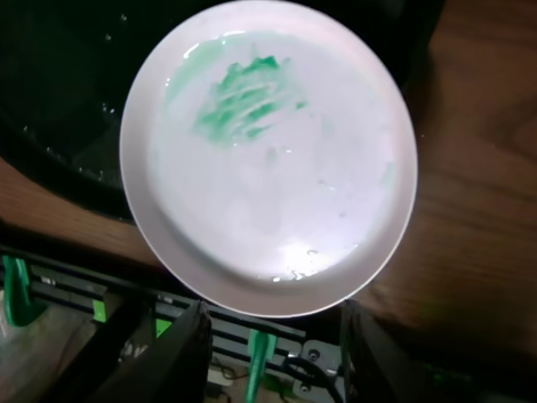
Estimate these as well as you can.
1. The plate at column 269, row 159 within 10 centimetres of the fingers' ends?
No.
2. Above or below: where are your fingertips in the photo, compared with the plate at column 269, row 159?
Below.
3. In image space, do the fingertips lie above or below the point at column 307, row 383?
Above.
